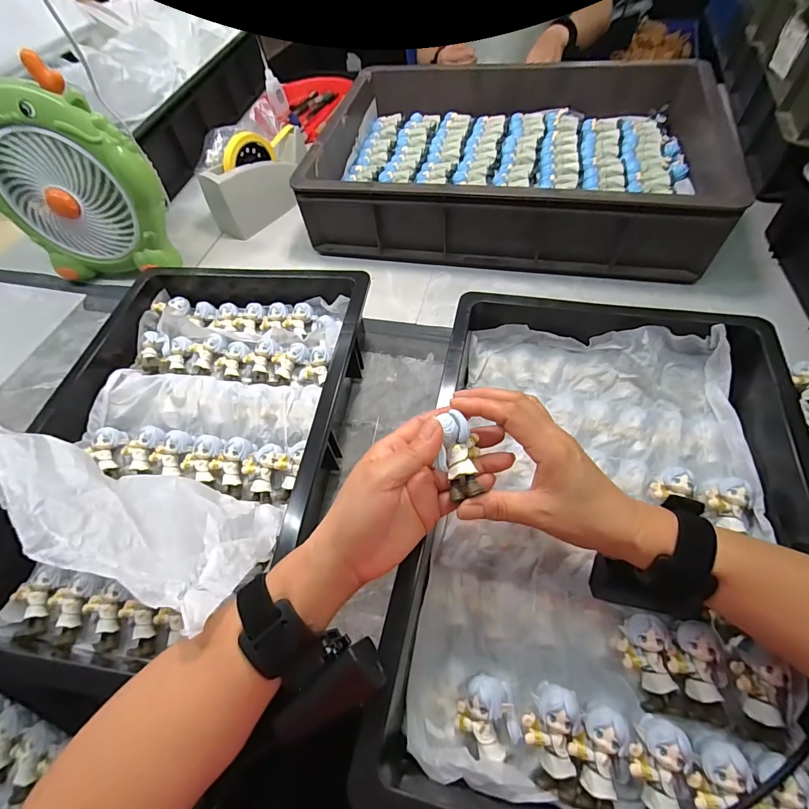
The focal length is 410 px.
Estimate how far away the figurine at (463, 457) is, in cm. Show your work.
Edges: (450, 409), (463, 501)
Physical size: about 6.4 cm
Size in pixels = sqrt((463 - 450)^2 + (501 - 409)^2) = 93 px
Distance from the camera = focal length * physical size / size in pixels = 410 * 6.4 / 93 = 28.2 cm
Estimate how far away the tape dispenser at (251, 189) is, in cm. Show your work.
Edges: (244, 130), (244, 240)
Physical size: about 18.1 cm
Size in pixels = 240 - 130 = 110 px
Distance from the camera = focal length * physical size / size in pixels = 410 * 18.1 / 110 = 67.5 cm
